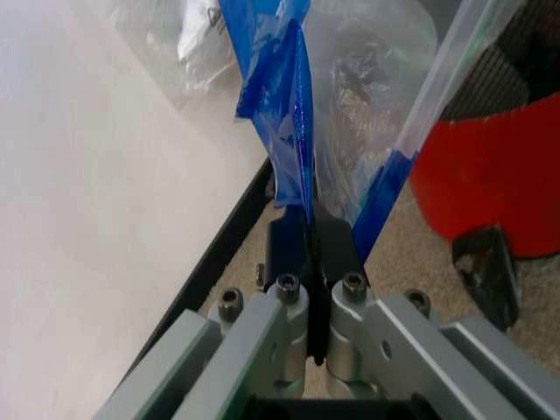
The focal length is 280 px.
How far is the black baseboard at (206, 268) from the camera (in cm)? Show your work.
True span ≈ 4.5 cm
Opposite edges: (198, 263), (219, 277)
Apparent span = √((219 − 198)² + (277 − 263)²) = 25 px
Distance from the camera = focal length × true span / apparent span = 280 × 4.5 / 25 = 50.4 cm
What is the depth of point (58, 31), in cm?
35.5
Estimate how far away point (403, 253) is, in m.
0.34
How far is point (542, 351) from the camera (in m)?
0.23
